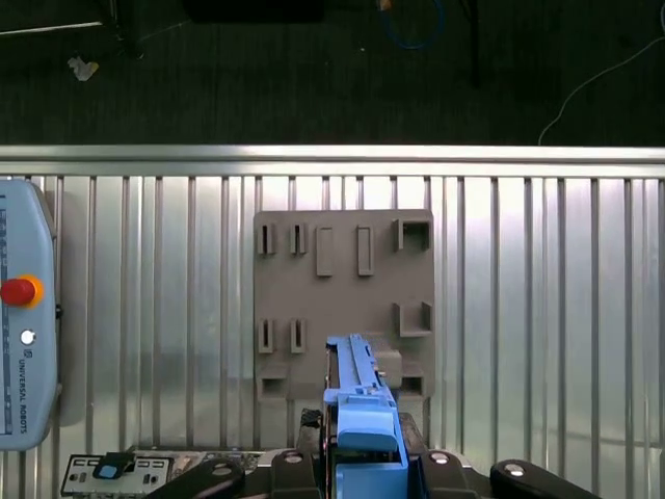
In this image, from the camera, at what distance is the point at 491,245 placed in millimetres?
484

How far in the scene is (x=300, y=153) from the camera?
0.48 meters

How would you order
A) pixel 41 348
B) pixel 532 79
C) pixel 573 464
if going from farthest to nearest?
pixel 532 79 → pixel 573 464 → pixel 41 348

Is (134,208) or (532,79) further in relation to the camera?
(532,79)

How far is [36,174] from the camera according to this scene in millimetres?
484

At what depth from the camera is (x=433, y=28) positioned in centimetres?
130.3

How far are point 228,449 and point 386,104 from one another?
1127 mm

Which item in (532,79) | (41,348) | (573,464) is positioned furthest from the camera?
(532,79)

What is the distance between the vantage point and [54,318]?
0.45 m

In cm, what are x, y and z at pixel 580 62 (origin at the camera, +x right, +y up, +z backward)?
(79.4, 61.5, -130.4)

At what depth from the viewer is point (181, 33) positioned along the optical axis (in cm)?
131.2

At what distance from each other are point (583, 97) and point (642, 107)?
7.73 inches

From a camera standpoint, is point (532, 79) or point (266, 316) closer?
point (266, 316)

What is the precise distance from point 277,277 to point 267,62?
1.06 m

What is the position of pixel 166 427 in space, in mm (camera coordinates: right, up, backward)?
(-196, -204, -481)

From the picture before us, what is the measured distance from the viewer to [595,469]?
0.48 m

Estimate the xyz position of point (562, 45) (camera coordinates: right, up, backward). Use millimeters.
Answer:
(737, 672, -1304)

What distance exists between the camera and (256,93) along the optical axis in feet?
4.30

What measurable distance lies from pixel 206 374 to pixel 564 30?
1489 millimetres

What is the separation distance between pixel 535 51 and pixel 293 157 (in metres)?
1.20

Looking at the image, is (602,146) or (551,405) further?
(602,146)

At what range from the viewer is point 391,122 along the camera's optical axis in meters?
1.31

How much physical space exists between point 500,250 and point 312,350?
25.0 cm
